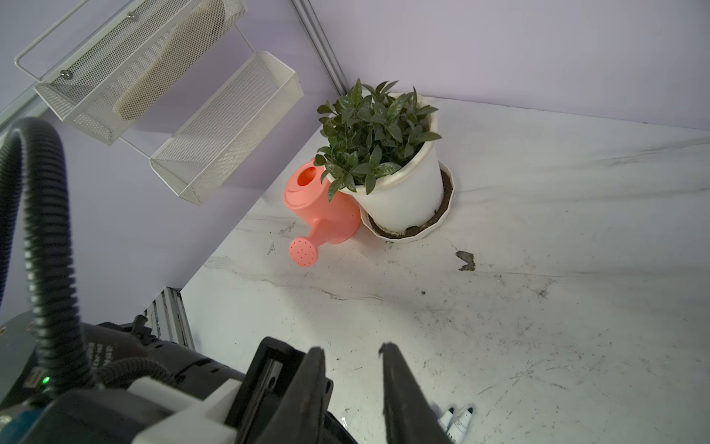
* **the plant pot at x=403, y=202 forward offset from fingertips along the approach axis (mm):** 252
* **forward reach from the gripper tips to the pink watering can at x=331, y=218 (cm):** 30.5
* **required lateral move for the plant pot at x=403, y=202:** right
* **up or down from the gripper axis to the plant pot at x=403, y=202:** down
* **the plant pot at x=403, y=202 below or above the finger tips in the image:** above
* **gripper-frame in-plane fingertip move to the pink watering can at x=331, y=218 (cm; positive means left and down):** [3.5, 9.7]
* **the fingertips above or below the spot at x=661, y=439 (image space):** above
